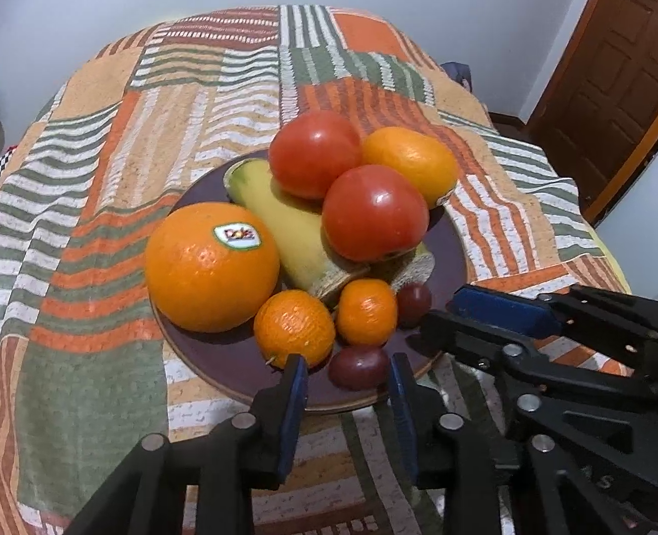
Input: Kindly provide the distance between the surface at (249,365) and the surface at (228,292). Give it in m.
Output: 0.040
Input: Kindly provide the distance between the surface at (328,178) and the surface at (498,227). Give it in m.
Output: 0.150
Input: Kindly provide the distance between the surface at (379,321) and the surface at (517,96). Give it in m.
Output: 2.197
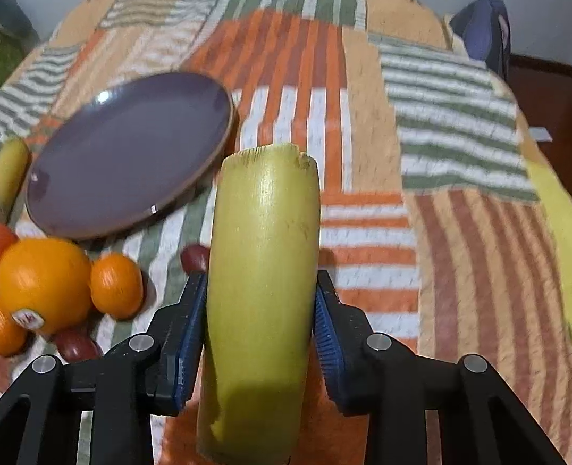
Input: Kindly provide the distance between the surface at (43,297) and the yellow-green cut stalk seen at (260,301). Give it in m.
Output: 0.118
Input: Kindly provide the distance between the surface at (538,166) and the surface at (210,294). Give it in m.
Output: 0.295
Input: Kindly provide the distance between the surface at (32,52) and the surface at (518,137). Give it in m.
Output: 0.710
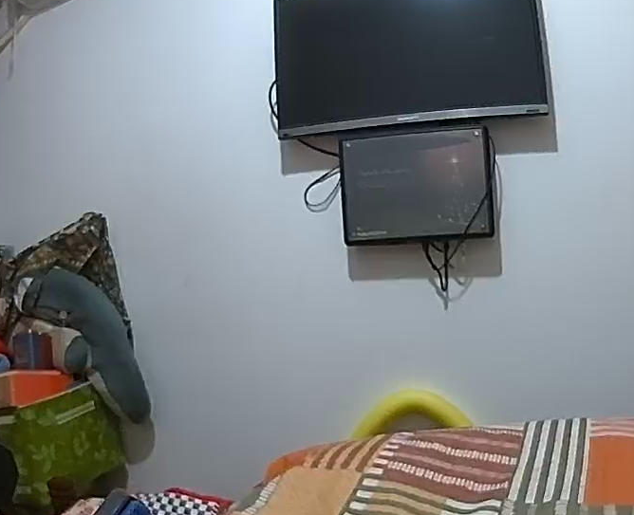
Input: Kindly provide the distance between the surface at (27,183) and the surface at (118,88). Give it in m.
Output: 0.512
Input: Kindly provide the distance between the surface at (92,299) and the surface at (602,443). Give it in m.
Output: 1.503
Input: Kindly provide the distance between the surface at (598,179) and the surface at (374,184). Give it in m.
Output: 0.588
